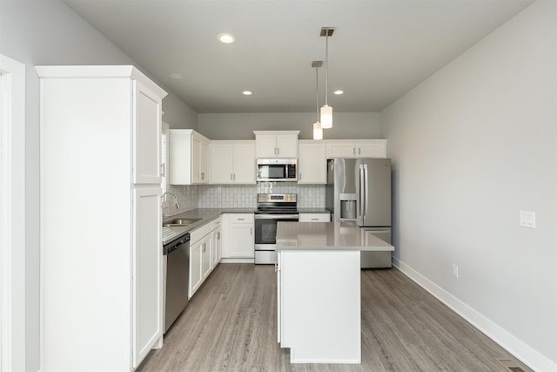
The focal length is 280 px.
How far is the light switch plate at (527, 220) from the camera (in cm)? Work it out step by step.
Edges: (527, 210), (527, 227)
Actual size: about 12.8 cm
Apparent size = 227 - 210 = 17 px
Depth = focal length * actual size / apparent size = 280 * 12.8 / 17 = 210.8 cm
